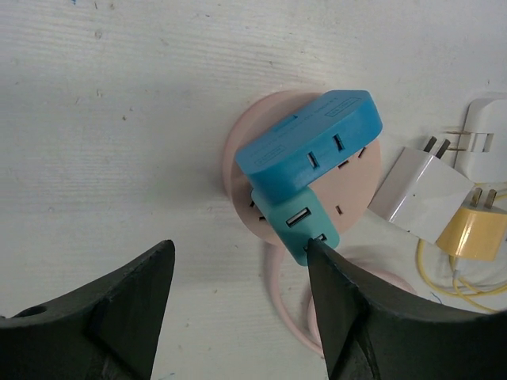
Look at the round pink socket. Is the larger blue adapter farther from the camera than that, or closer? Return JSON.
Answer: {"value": "closer"}
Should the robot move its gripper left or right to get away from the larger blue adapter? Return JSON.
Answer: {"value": "left"}
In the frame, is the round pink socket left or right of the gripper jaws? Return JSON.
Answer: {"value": "right"}
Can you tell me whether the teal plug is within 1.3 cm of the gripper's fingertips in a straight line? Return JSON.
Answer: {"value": false}
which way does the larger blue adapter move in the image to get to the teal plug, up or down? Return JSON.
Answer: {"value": "down"}
